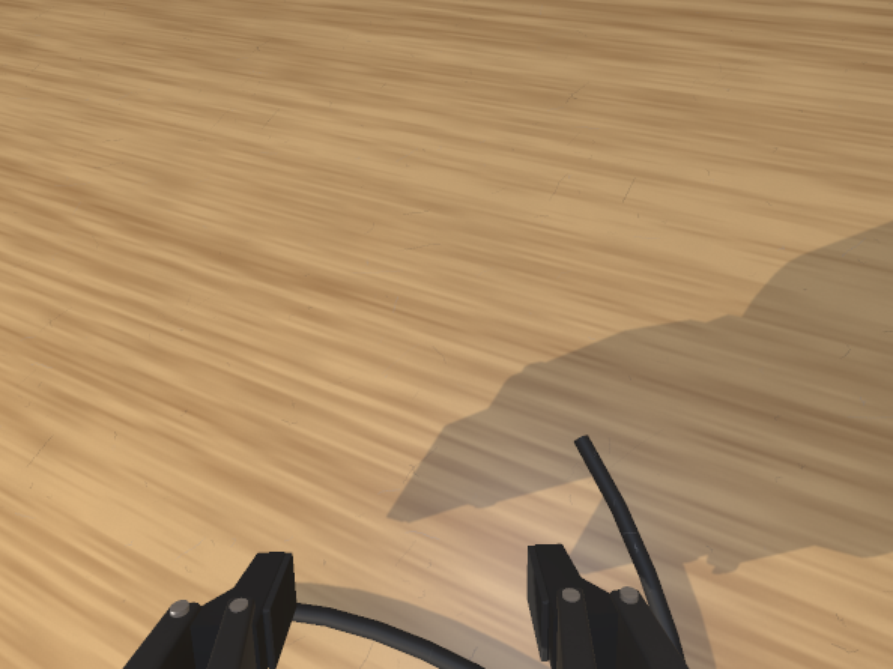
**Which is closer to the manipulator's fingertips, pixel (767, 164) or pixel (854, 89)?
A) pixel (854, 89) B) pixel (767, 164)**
B

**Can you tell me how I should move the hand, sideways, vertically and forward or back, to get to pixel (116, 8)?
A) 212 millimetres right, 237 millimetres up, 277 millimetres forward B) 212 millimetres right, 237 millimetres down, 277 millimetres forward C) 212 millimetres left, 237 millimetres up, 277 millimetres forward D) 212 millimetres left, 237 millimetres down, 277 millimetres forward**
C

